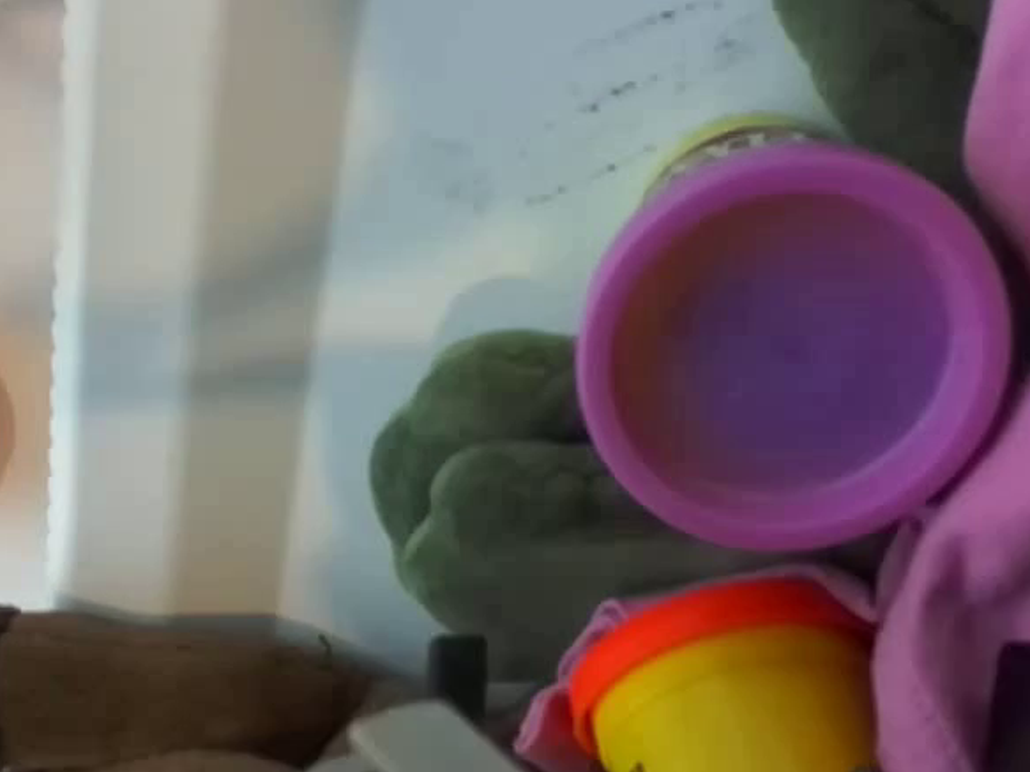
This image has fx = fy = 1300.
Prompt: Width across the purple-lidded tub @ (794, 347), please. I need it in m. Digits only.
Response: 0.051

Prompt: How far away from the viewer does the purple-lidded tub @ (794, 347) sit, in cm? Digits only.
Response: 16.1

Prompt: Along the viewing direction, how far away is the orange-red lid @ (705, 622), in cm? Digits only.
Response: 18.1

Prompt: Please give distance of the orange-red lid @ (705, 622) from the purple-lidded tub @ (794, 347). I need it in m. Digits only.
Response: 0.042

